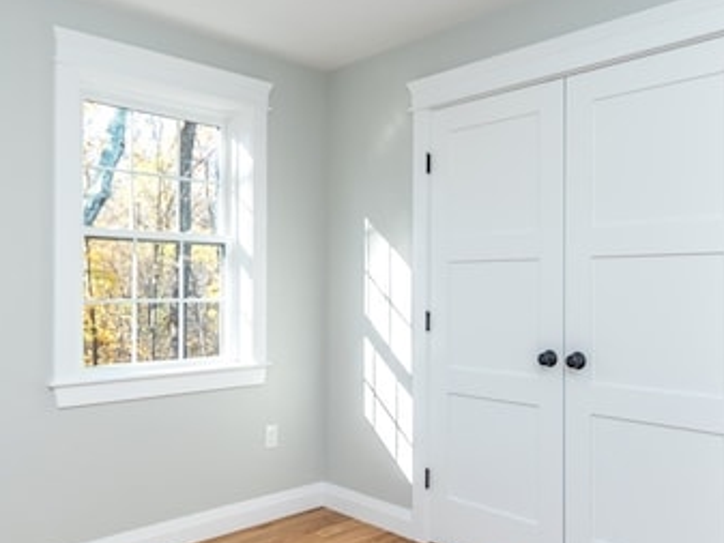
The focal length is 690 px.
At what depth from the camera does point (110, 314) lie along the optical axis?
3.43 meters

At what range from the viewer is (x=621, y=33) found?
8.35ft

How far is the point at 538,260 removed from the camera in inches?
114

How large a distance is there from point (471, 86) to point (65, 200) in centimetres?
186

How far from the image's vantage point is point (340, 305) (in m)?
3.99

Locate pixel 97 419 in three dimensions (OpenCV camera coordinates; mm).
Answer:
(-1154, 663, 3283)

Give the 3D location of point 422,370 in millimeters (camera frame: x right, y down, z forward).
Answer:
(312, 493, 3435)

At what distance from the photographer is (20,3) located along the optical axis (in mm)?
3088

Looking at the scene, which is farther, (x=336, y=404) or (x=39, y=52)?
(x=336, y=404)

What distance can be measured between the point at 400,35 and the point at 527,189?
1113 mm

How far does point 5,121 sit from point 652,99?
2594 mm

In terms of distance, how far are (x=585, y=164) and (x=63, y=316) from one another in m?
2.31

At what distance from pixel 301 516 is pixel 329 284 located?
4.24 feet

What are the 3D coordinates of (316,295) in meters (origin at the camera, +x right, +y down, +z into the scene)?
(-0.24, 0.14, 4.06)

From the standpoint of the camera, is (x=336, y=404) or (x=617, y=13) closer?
(x=617, y=13)

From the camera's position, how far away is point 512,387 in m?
3.00

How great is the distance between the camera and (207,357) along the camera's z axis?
3.76m

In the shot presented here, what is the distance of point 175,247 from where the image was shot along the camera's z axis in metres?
3.64

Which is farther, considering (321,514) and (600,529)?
(321,514)

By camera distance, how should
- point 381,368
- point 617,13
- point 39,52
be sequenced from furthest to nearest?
point 381,368 → point 39,52 → point 617,13

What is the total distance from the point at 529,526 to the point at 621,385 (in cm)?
81

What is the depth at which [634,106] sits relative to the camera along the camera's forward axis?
2.52 metres

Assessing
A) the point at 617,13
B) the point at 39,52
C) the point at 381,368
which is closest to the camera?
the point at 617,13
